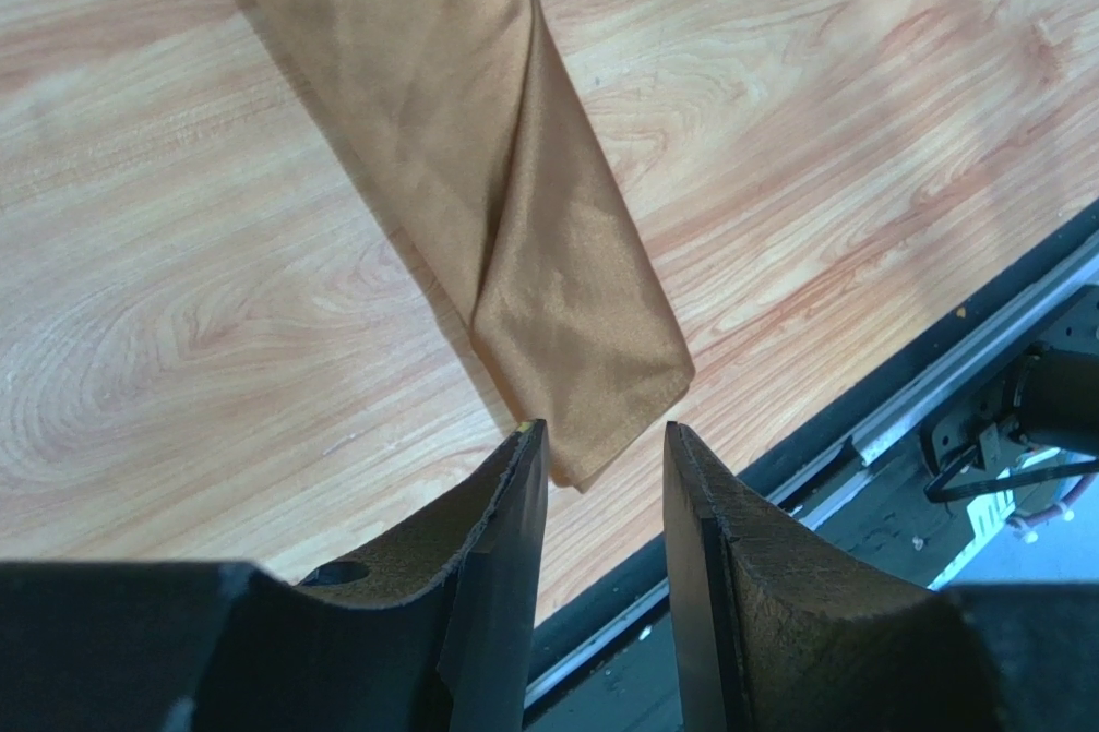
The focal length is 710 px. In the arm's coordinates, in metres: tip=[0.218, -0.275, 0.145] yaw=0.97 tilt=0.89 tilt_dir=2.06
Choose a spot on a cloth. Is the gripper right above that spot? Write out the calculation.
Cloth: at (410, 31)
Going straight down, the gripper lands at: (425, 363)
Error right in the picture: about -0.008 m
Error up in the picture: about 0.114 m
Picture right, in the arm's axes = (cos(yaw), sin(yaw)) = (cos(0.97), sin(0.97)) = (0.565, 0.825)
Picture up, in the arm's axes = (-sin(yaw), cos(yaw)) = (-0.825, 0.565)
Move = error right * picture right + error up * picture up = -0.008 * (0.565, 0.825) + 0.114 * (-0.825, 0.565) = (-0.099, 0.058) m
Target = tip + move = (0.218, -0.275) + (-0.099, 0.058) = (0.119, -0.217) m
Length of the move = sqrt((-0.099)^2 + 0.058^2) = 0.115 m
Lined up (within 0.02 m)? 0.115 >= 0.02, so no
